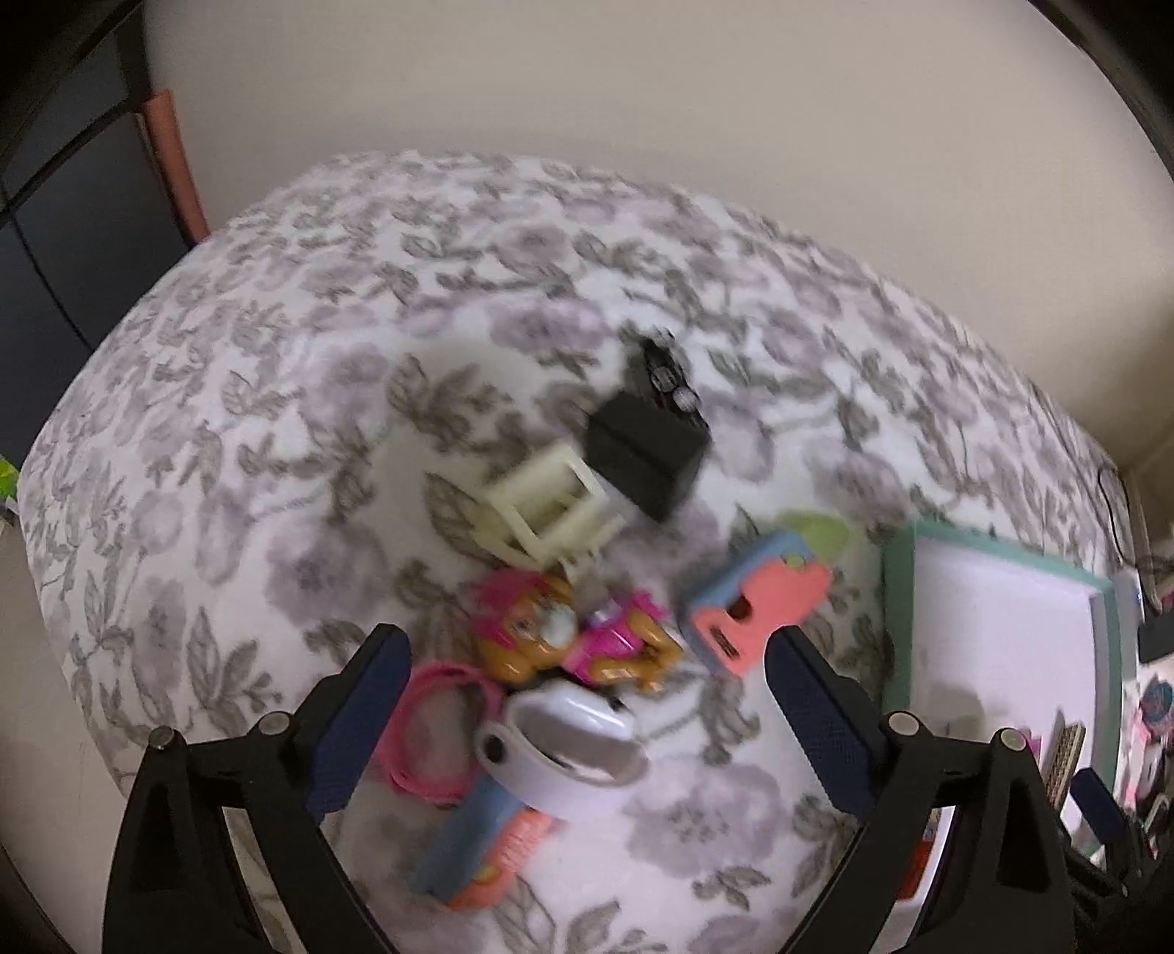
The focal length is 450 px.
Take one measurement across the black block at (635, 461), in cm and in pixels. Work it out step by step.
Real size: about 4.3 cm
Edges: (620, 491), (662, 409)
Size in pixels = sqrt((662 - 620)^2 + (491 - 409)^2) = 92 px
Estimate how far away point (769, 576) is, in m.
0.179
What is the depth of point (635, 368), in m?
0.254
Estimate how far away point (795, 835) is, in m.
0.143
